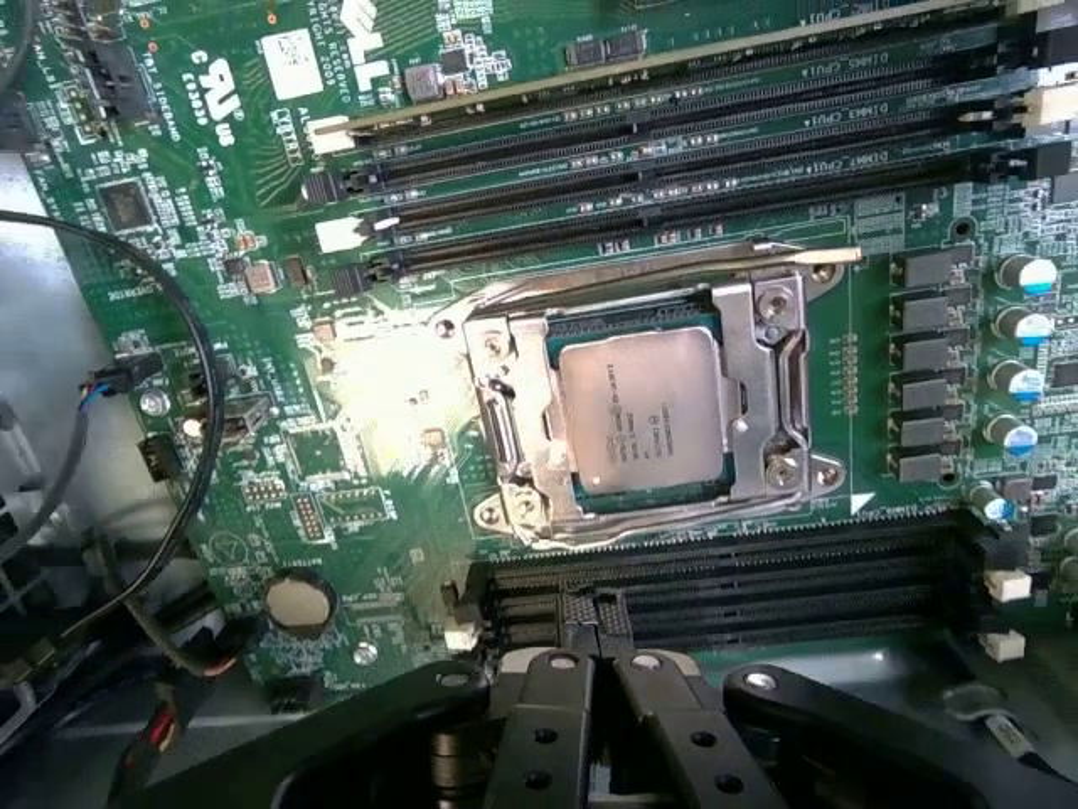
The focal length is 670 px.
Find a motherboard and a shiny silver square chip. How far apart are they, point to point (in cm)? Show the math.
Motherboard: at (560, 282), depth ~ 16.4 cm
Shiny silver square chip: at (642, 391), depth ~ 16.7 cm
Difference in the image plane ~ 3.4 cm
Depth difference = 16.7 - 16.4 = 0.3 cm
Straight-line distance = sqrt(difference in the image plane**2 + depth difference**2) = sqrt(3.4**2 + 0.3**2) = 3.4 cm
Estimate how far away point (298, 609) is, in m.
0.207
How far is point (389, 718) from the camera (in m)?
0.089
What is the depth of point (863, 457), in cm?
17.8
